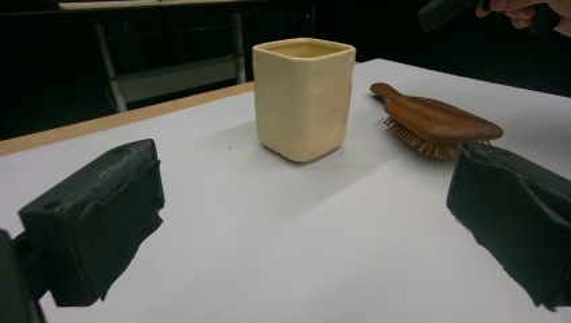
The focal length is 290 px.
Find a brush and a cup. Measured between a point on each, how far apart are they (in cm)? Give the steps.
Brush: at (431, 124), depth ≈ 28.8 cm
Cup: at (302, 65), depth ≈ 24.7 cm
Difference across the image ≈ 13.8 cm
Depth difference = 28.8 − 24.7 = 4.1 cm
Total distance = √(difference across the image² + depth difference²) = √(13.8² + 4.1²) = 14.4 cm
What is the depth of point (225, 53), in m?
1.871
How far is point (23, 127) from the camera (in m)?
1.351
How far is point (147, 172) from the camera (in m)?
0.082
